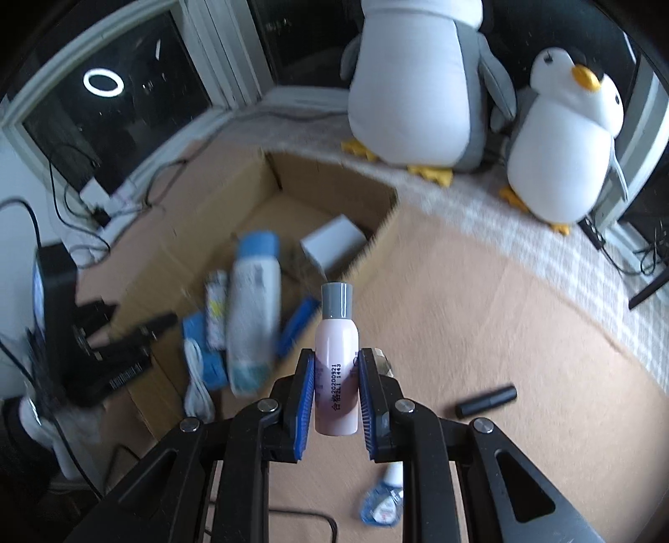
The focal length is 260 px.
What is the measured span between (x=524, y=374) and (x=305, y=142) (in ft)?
1.316

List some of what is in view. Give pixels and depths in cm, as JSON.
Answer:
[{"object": "small blue-and-white bottle", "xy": [383, 505], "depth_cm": 13.5}, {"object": "black tube", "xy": [485, 401], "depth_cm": 15.8}, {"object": "grey cap", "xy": [337, 301], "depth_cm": 11.6}, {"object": "box", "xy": [292, 183], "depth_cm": 26.8}]

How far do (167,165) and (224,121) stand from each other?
0.160 m

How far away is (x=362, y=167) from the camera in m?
0.299

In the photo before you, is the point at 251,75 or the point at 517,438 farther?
the point at 251,75

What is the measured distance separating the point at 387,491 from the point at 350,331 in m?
0.135

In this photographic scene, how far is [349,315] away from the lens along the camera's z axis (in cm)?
11.8

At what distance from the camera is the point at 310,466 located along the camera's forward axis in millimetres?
170

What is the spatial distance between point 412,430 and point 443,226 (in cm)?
22.4

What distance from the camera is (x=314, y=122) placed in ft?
1.210

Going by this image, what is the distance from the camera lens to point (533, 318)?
0.618 feet

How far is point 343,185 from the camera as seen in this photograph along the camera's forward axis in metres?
0.222

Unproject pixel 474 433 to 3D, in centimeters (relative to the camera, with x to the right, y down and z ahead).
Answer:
(4.2, 4.4, 6.2)

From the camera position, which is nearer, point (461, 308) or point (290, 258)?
point (461, 308)

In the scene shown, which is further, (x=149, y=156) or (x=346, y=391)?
(x=149, y=156)

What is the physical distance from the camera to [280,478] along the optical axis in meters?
0.167

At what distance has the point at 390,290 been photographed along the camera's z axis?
22.2 centimetres

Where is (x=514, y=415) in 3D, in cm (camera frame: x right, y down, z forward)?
(14.9, 10.5, 15.8)
